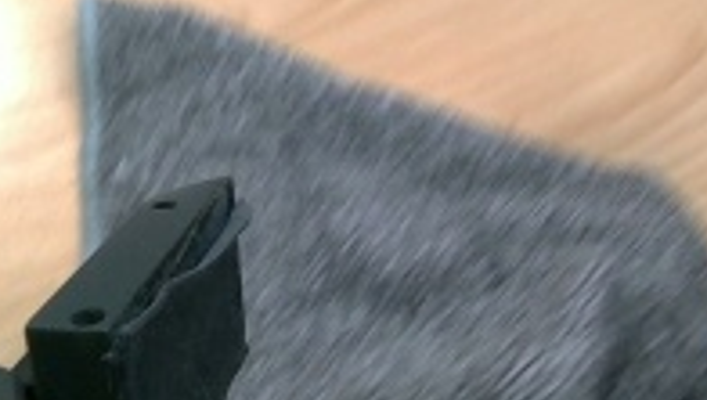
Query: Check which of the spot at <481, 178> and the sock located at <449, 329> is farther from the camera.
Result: Farther: the spot at <481, 178>
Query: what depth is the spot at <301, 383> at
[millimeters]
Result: Approximately 165 millimeters.
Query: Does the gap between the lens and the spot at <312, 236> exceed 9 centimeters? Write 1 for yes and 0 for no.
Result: 1
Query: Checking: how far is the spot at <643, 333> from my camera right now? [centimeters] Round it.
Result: The spot at <643, 333> sits about 18 centimeters away.
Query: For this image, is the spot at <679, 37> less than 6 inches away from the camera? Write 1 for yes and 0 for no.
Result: 0
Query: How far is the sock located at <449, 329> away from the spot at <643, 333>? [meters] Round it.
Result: They're about 0.05 meters apart.
